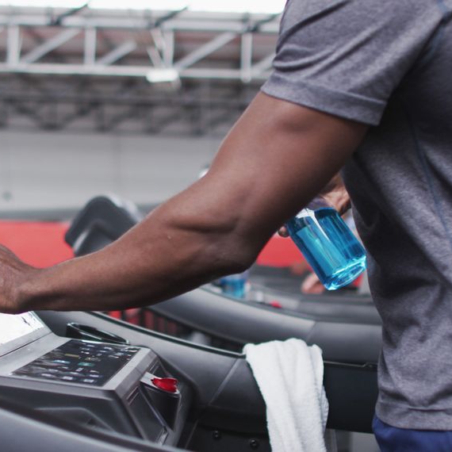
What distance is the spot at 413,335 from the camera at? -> 85.8 cm.
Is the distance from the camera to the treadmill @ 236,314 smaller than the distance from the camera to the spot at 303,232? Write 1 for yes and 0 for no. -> 0
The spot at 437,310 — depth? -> 83.6 cm.
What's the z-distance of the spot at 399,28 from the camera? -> 76.0 cm.
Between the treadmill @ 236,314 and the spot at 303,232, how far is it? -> 48.3 cm.
